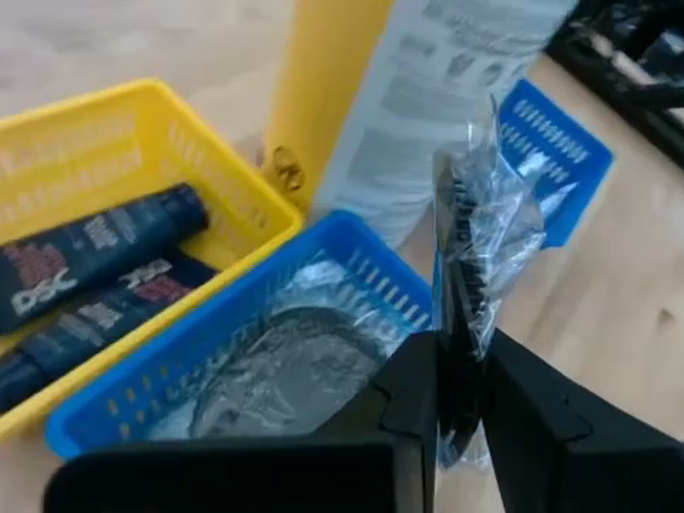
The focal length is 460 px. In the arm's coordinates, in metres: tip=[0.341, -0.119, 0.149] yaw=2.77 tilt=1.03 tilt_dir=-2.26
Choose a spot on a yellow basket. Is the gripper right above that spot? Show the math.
Yellow basket: at (39, 185)
Spot straight below the gripper: (289, 459)
Gap right in the picture ≈ -0.140 m
Gap up in the picture ≈ 0.104 m
Picture right, in the arm's axes = (cos(yaw), sin(yaw)) = (cos(2.77), sin(2.77)) = (-0.932, 0.363)
Picture up, in the arm's axes = (-sin(yaw), cos(yaw)) = (-0.363, -0.932)
Move = gap right × picture right + gap up × picture up = -0.140 × (-0.932, 0.363) + 0.104 × (-0.363, -0.932) = (0.093, -0.148) m
Target = tip + move = (0.341, -0.119) + (0.093, -0.148) = (0.434, -0.267) m
Length of the move = √(0.093² + (-0.148)²) = 0.175 m
Lined up (within 0.02 m)? 0.175 ≥ 0.02, so no
